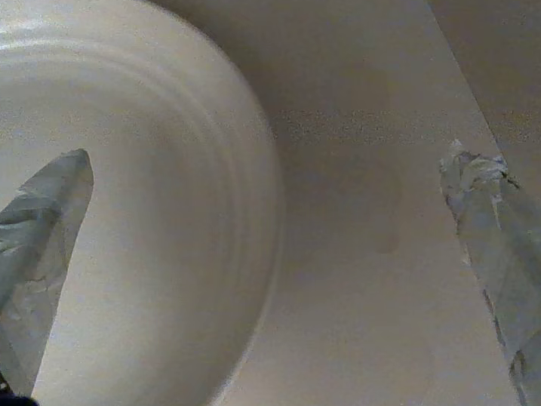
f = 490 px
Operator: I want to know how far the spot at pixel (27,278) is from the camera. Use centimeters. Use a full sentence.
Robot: The camera sees the spot at pixel (27,278) at a depth of 8.3cm.
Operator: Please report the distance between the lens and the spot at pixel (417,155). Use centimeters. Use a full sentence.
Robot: The estimated depth of the spot at pixel (417,155) from the camera is 20.4cm.
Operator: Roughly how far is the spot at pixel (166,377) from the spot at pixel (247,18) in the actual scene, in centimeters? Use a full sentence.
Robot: The distance of the spot at pixel (166,377) from the spot at pixel (247,18) is about 16.5cm.
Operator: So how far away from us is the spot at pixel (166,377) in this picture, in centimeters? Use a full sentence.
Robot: The distance between the lens and the spot at pixel (166,377) is 16.4cm.
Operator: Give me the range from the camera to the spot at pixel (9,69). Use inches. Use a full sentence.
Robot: The z-distance from the camera to the spot at pixel (9,69) is 8.3in.
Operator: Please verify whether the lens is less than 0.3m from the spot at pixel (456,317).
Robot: yes
